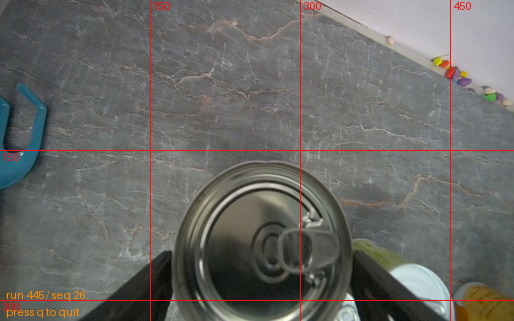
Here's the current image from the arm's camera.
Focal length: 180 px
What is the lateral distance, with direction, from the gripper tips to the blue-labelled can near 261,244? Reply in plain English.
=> Taken left-right from the claw, the blue-labelled can near 261,244 is located 0.1 cm to the right.
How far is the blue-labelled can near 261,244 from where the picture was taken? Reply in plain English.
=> The estimated depth of the blue-labelled can near 261,244 from the camera is 8.8 cm.
